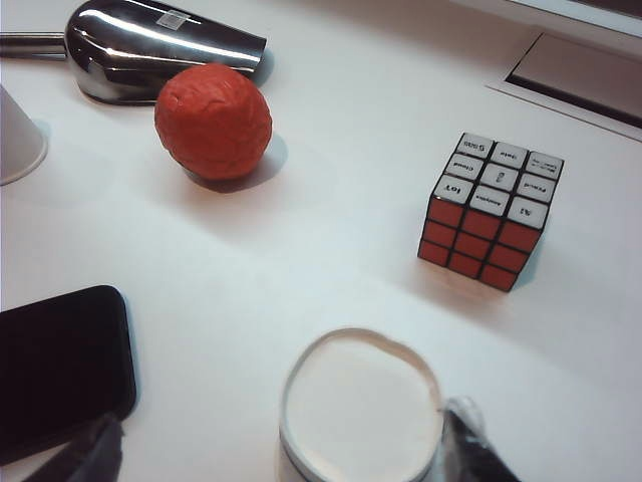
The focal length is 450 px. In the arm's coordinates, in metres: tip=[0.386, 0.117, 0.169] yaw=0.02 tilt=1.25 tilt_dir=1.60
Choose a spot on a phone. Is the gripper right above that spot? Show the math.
Phone: at (65, 348)
Going straight down, the gripper lands at: (298, 478)
Error right in the picture ≈ -0.133 m
Error up in the picture ≈ 0.075 m
Picture right, in the arm's axes = (cos(yaw), sin(yaw)) = (cos(0.02), sin(0.02)) = (1.000, 0.020)
Picture up, in the arm's axes = (-sin(yaw), cos(yaw)) = (-0.020, 1.000)
Move = error right * picture right + error up * picture up = -0.133 * (1.000, 0.020) + 0.075 * (-0.020, 1.000) = (-0.135, 0.072) m
Target = tip + move = (0.386, 0.117) + (-0.135, 0.072) = (0.251, 0.189) m
Distance to move = sqrt((-0.135)^2 + 0.072^2) = 0.153 m
Lined up (within 0.02 m)? 0.153 >= 0.02, so no
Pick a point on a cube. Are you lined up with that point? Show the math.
Cube: at (492, 196)
Going straight down, the gripper lands at: (298, 478)
Error right in the picture ≈ 0.090 m
Error up in the picture ≈ 0.140 m
Picture right, in the arm's axes = (cos(yaw), sin(yaw)) = (cos(0.02), sin(0.02)) = (1.000, 0.020)
Picture up, in the arm's axes = (-sin(yaw), cos(yaw)) = (-0.020, 1.000)
Move = error right * picture right + error up * picture up = 0.090 * (1.000, 0.020) + 0.140 * (-0.020, 1.000) = (0.087, 0.142) m
Target = tip + move = (0.386, 0.117) + (0.087, 0.142) = (0.473, 0.259) m
Distance to move = sqrt(0.087^2 + 0.142^2) = 0.167 m
Lined up (within 0.02 m)? 0.167 >= 0.02, so no
